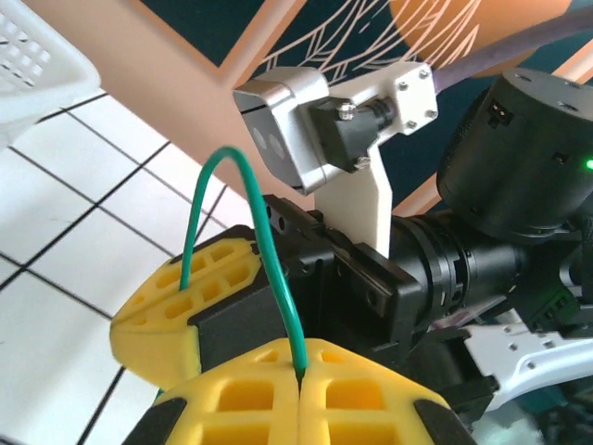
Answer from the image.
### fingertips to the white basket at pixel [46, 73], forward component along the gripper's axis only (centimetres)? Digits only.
25.9

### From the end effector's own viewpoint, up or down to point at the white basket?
up

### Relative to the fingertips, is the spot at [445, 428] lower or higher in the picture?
lower

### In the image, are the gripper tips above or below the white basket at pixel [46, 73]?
below

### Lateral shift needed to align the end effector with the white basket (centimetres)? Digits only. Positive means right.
-21.1

